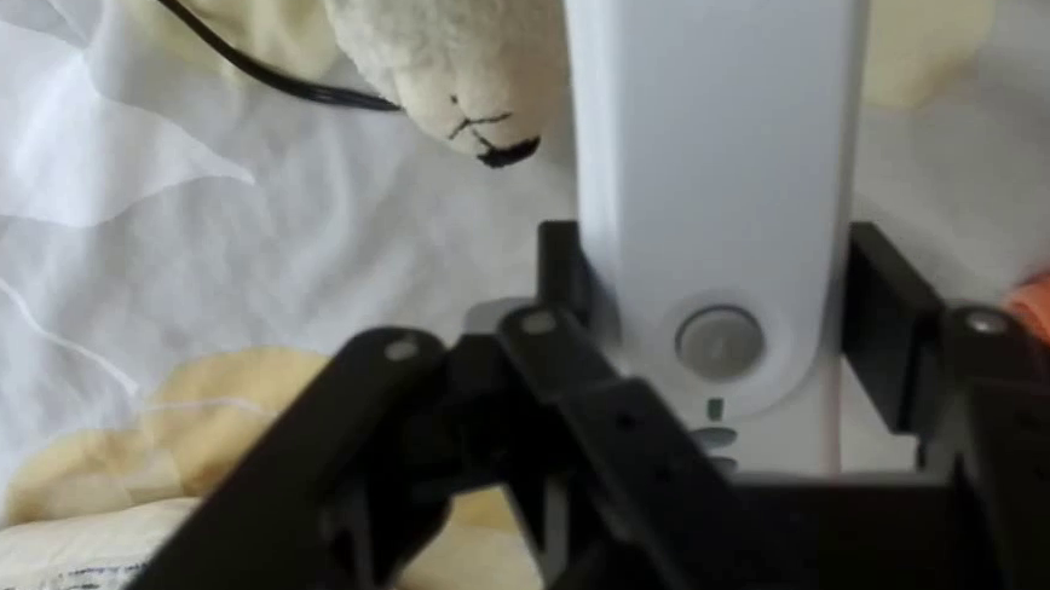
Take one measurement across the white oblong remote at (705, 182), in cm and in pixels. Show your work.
Real size ≈ 4.2 cm
Opposite edges: (575, 175), (851, 190)
Apparent size = √((851 - 575)² + (190 - 175)²) = 276 px
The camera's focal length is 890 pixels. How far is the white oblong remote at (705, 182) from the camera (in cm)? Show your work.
Distance from the camera = focal length · real size / apparent size = 890 · 4.2 / 276 = 13.5 cm
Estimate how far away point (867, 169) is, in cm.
23.3
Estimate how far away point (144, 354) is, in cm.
38.3
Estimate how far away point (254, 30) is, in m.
0.27
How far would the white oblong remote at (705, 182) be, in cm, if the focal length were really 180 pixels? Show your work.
Distance from the camera = focal length · real size / apparent size = 180 · 4.2 / 276 = 2.7 cm
